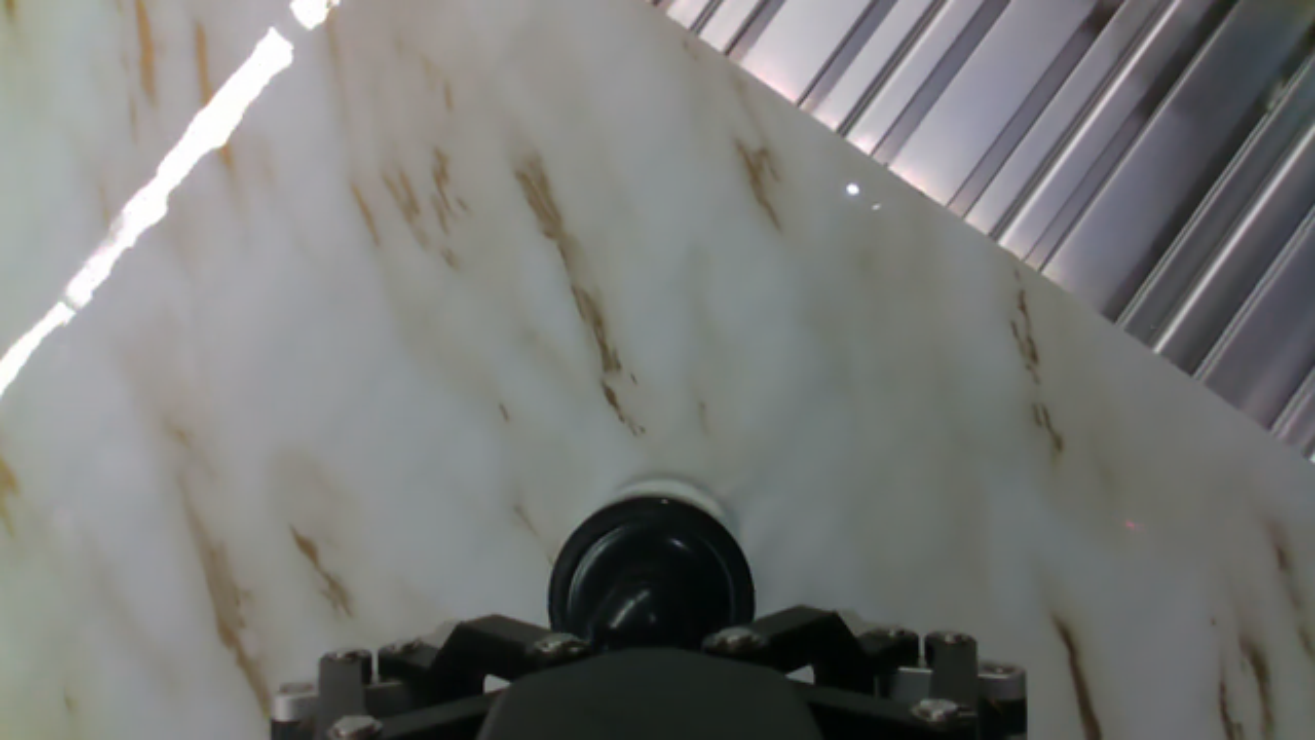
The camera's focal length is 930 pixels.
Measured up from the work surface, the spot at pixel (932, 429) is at 0.0 inches.
